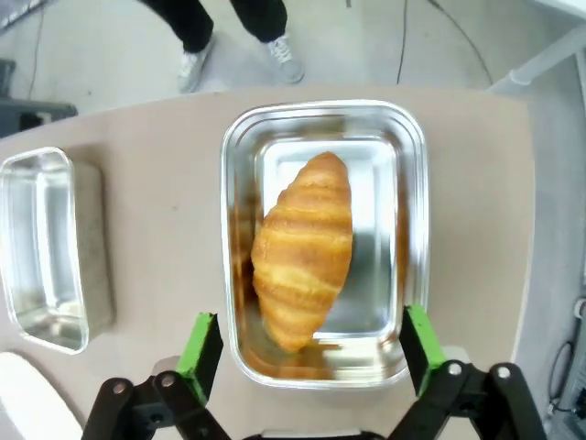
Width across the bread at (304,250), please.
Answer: around 67 millimetres
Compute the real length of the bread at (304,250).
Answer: around 131 millimetres
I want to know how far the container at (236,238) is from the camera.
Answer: around 215 millimetres
